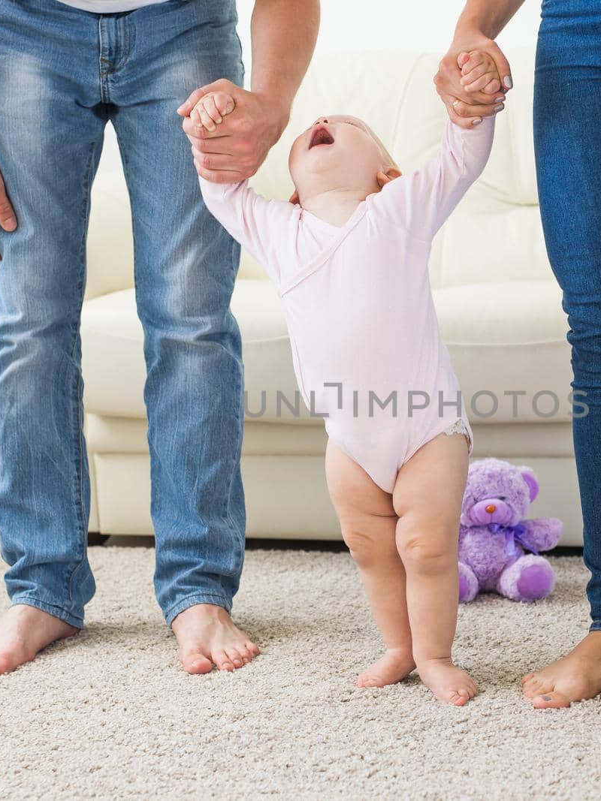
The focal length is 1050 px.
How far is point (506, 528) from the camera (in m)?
1.594
